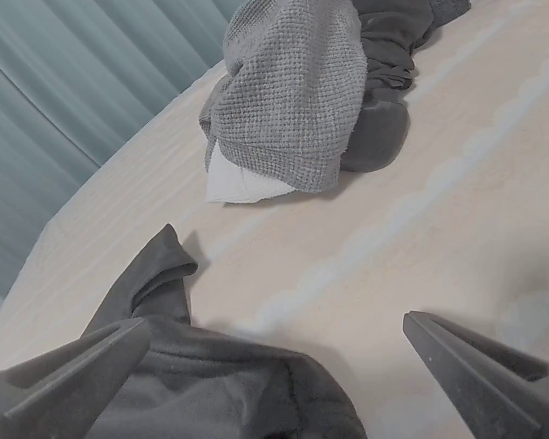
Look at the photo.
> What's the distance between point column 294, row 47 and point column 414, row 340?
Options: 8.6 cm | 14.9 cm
14.9 cm
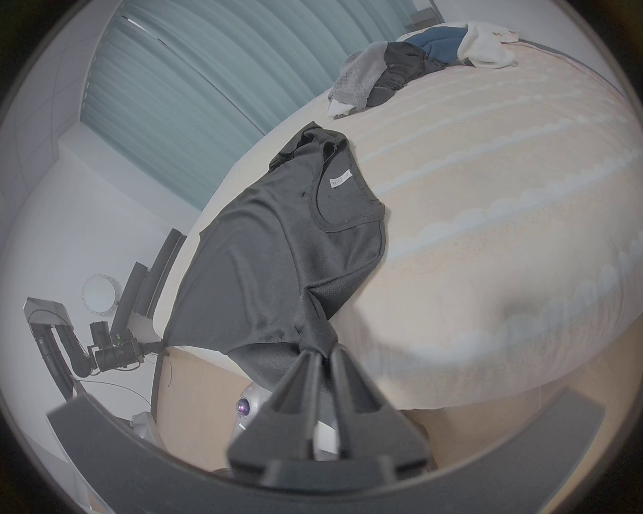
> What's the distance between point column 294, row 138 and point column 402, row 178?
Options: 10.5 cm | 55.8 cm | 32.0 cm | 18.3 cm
32.0 cm
